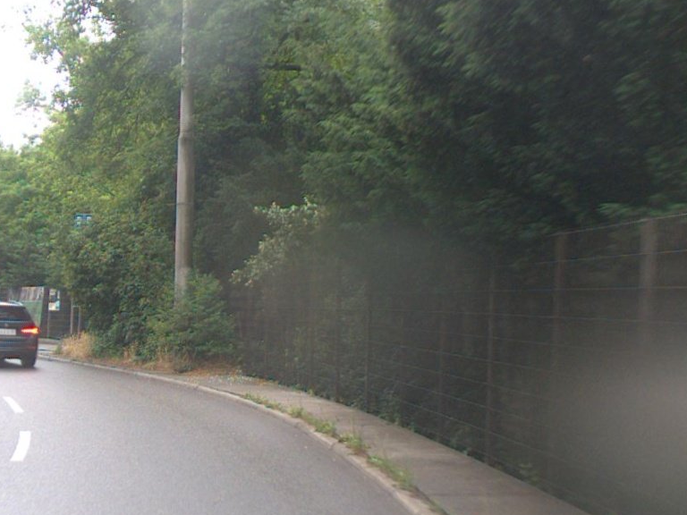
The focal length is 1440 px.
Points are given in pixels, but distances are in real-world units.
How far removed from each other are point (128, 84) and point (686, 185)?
30.3m

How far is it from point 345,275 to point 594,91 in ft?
35.1

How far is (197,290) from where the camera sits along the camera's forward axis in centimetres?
3011

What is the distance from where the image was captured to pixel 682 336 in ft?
34.8

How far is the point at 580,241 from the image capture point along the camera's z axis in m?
11.4

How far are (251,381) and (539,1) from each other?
16.9 meters

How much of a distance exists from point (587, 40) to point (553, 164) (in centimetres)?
121

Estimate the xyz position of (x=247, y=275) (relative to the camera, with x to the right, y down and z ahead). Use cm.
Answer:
(-180, 33, 2704)

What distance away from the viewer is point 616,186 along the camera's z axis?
11226 mm

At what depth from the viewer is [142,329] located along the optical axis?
1322 inches

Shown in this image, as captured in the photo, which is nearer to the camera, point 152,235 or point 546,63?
point 546,63

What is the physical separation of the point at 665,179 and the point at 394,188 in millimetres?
5693

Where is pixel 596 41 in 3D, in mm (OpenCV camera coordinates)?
(1755, -1435, 10265)

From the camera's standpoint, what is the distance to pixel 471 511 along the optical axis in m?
9.76

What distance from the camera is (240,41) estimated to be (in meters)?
33.6

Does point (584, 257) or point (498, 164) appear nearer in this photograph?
point (584, 257)

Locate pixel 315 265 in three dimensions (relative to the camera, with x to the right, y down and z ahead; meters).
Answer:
(-0.52, 0.14, 25.96)

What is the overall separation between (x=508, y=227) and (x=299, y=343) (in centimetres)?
1226

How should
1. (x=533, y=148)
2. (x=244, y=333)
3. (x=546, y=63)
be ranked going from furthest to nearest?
(x=244, y=333)
(x=533, y=148)
(x=546, y=63)

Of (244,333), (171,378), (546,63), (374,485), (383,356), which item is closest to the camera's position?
(546,63)

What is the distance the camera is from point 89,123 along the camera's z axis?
38.2m

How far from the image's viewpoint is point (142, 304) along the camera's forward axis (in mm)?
33913
